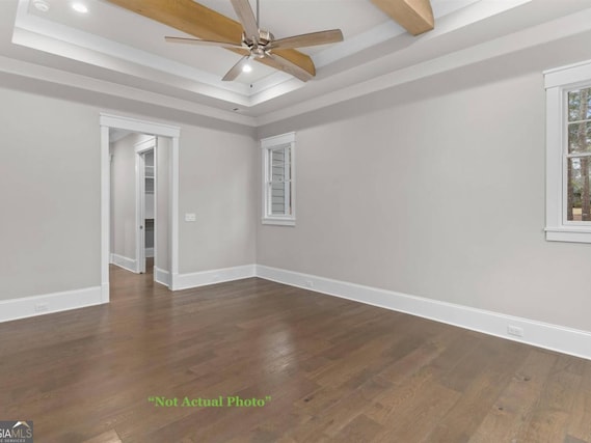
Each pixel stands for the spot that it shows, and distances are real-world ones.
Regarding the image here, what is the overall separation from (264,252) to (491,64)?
4373mm

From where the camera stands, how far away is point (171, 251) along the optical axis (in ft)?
16.9

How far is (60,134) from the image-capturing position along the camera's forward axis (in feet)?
13.1

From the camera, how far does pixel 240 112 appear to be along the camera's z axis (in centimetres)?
566

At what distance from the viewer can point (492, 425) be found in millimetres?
1886

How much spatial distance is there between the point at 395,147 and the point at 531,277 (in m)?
2.06

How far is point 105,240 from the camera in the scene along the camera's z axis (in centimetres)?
436

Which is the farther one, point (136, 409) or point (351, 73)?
point (351, 73)

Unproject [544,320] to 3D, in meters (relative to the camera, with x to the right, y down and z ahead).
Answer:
(2.34, 0.92, 2.94)

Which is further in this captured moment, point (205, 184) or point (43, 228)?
point (205, 184)

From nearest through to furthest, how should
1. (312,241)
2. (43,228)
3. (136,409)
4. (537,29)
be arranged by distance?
(136,409), (537,29), (43,228), (312,241)

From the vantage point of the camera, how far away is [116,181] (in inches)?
287

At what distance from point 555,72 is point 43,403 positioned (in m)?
4.81

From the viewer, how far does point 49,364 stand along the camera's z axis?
265 cm

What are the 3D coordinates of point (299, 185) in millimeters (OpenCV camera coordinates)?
(72, -613, 5324)

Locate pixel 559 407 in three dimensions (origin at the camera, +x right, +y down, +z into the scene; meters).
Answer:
(1.74, 1.22, 2.06)

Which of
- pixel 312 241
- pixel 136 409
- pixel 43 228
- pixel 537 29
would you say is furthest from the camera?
pixel 312 241

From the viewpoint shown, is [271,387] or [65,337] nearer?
[271,387]

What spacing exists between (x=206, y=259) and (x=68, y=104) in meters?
2.90

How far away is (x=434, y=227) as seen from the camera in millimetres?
3688

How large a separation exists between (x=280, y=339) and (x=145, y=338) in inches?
53.3

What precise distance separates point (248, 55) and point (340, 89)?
212 cm

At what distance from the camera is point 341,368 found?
2.56 m
